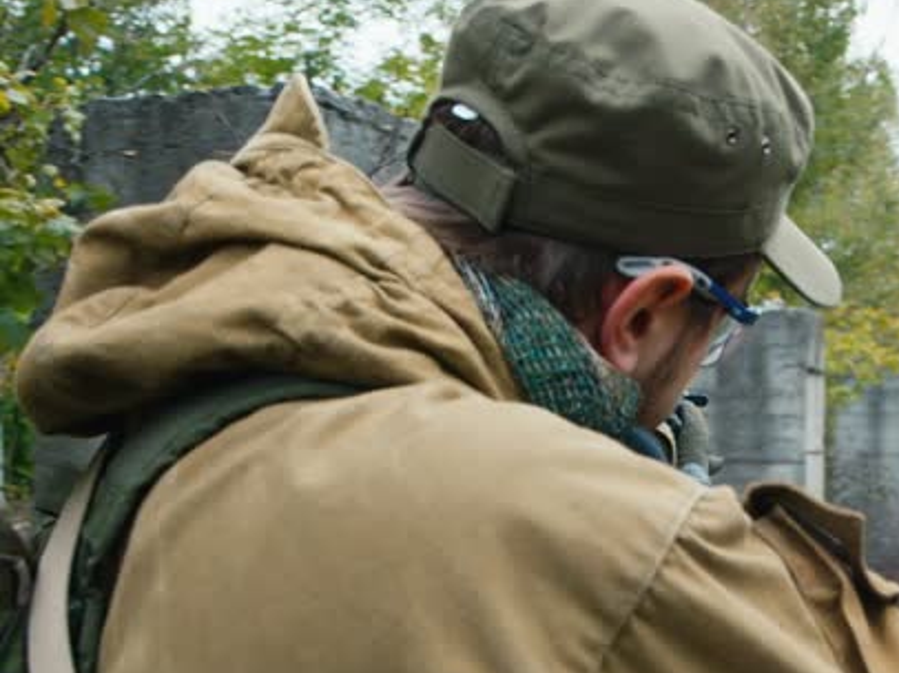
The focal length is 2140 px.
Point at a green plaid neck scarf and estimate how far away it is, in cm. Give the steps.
Location: (552, 355)
Endpoints: (455, 260), (629, 432)
Apparent size = sqrt((629 - 455)^2 + (432 - 260)^2) = 245 px
Physical size ≈ 15.0 cm
Depth = focal length * physical size / apparent size = 2140 * 15.0 / 245 = 131.0 cm
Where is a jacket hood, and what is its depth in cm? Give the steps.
Location: (253, 288)
Endpoints: (40, 328), (448, 262)
Apparent size = sqrt((448 - 40)^2 + (328 - 262)^2) = 413 px
Physical size ≈ 23.8 cm
Depth = focal length * physical size / apparent size = 2140 * 23.8 / 413 = 123.3 cm
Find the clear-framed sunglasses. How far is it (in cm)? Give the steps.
Location: (709, 293)
Endpoints: (623, 255), (740, 333)
Apparent size = sqrt((740 - 623)^2 + (333 - 255)^2) = 141 px
Physical size ≈ 9.3 cm
Depth = focal length * physical size / apparent size = 2140 * 9.3 / 141 = 141.1 cm
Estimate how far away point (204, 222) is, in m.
1.24
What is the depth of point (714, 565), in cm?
111.8
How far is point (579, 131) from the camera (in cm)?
129.3
